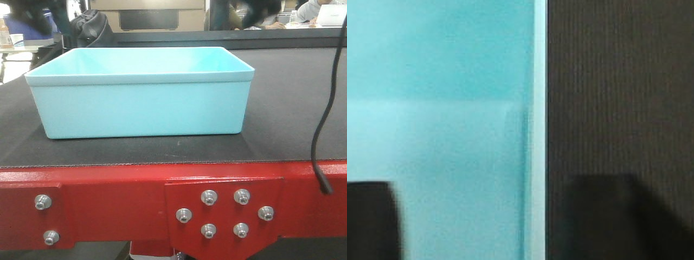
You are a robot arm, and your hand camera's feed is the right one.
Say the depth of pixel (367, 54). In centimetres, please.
27.0 cm
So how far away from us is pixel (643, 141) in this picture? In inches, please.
11.7 in
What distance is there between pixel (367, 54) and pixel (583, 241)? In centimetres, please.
17.5 cm
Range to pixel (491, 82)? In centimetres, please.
28.6 cm
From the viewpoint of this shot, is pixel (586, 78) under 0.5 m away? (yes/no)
Yes
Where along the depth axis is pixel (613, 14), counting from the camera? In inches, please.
12.8 in
